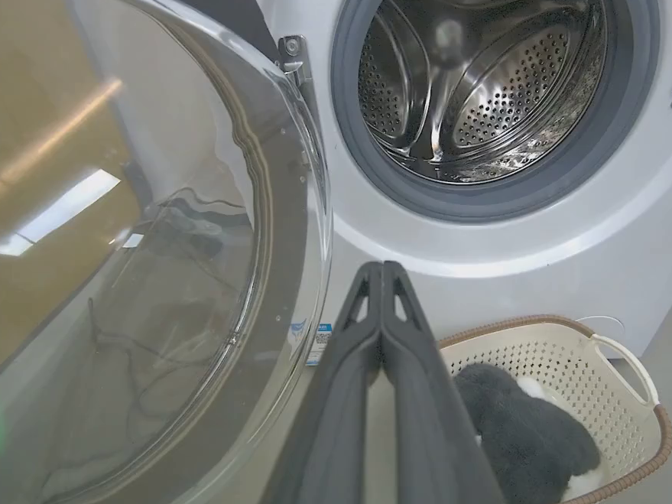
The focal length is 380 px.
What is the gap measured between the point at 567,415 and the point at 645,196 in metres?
0.299

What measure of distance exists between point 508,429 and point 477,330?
0.458 feet

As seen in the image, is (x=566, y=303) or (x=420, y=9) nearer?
(x=566, y=303)

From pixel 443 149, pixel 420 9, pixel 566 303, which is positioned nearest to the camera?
pixel 566 303

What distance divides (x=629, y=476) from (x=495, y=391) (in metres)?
0.183

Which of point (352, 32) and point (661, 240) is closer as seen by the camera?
point (352, 32)

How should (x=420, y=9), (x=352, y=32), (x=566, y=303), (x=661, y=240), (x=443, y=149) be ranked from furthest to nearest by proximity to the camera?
(x=443, y=149) > (x=420, y=9) > (x=566, y=303) > (x=661, y=240) > (x=352, y=32)

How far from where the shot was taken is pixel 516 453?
0.421 m

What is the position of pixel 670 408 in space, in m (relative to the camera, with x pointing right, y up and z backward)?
(0.538, -0.256, -0.522)

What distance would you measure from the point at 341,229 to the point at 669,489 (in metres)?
0.581

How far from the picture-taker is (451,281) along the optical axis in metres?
0.520

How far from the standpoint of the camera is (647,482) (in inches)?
17.86

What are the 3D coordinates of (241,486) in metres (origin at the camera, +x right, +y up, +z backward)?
(-0.134, -0.334, -0.549)

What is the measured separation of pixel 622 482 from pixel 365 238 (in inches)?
15.74

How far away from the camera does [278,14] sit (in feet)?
1.219

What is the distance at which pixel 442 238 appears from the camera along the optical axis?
0.500 meters

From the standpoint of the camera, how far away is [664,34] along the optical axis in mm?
314

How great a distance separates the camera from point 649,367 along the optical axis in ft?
1.912

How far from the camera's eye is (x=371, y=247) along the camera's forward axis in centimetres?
51.3

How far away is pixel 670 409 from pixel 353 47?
0.711 meters

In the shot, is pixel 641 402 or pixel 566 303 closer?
pixel 641 402

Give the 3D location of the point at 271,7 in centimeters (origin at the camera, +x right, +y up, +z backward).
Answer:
(-6.1, 22.7, -35.3)

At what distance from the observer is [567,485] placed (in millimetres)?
385
